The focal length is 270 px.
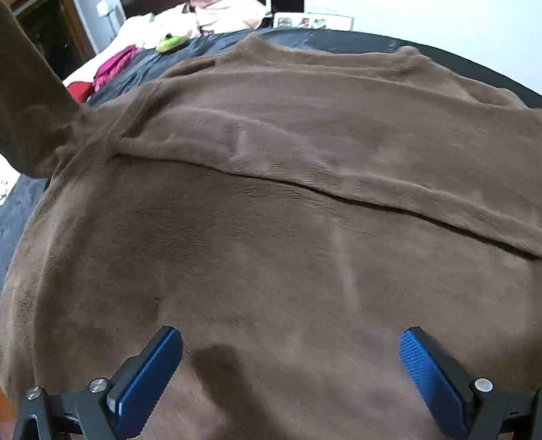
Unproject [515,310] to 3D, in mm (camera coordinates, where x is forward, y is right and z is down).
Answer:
(97, 138, 47)

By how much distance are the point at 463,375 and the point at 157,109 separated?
0.308 metres

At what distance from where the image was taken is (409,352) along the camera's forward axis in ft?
0.282

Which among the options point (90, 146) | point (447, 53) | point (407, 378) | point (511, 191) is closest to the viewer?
point (407, 378)

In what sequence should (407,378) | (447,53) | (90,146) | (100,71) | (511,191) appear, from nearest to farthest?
1. (407,378)
2. (511,191)
3. (90,146)
4. (447,53)
5. (100,71)

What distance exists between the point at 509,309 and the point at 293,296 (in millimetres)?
126

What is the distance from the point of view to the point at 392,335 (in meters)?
0.109

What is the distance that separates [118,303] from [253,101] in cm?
18.5

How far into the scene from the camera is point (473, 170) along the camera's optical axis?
0.142 m

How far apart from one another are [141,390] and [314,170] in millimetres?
146

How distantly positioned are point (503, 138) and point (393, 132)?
10.4 centimetres

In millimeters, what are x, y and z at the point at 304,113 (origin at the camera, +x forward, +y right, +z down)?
(193, 25, -82)

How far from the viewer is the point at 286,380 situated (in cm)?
10.6

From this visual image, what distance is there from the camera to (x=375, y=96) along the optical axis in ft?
0.632

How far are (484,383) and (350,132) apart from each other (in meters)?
0.169

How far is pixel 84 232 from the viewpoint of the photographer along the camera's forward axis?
0.602 feet

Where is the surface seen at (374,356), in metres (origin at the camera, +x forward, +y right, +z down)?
(0.105, 0.048, 0.063)

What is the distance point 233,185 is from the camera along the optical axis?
0.578 ft

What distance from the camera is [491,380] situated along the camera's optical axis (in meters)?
0.081

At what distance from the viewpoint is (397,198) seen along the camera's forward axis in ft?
0.466

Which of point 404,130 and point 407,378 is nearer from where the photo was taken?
point 407,378

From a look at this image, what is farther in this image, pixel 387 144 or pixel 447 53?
pixel 447 53
